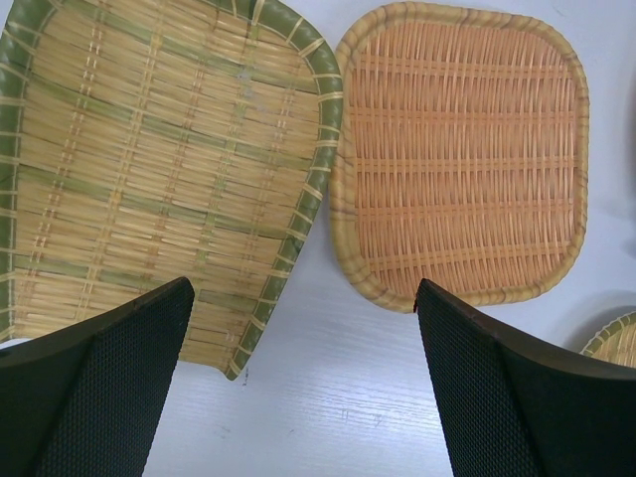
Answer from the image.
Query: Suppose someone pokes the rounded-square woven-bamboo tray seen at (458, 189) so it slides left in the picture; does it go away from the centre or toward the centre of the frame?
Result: toward the centre
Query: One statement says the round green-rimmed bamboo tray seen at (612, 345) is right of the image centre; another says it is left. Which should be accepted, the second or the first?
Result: the first
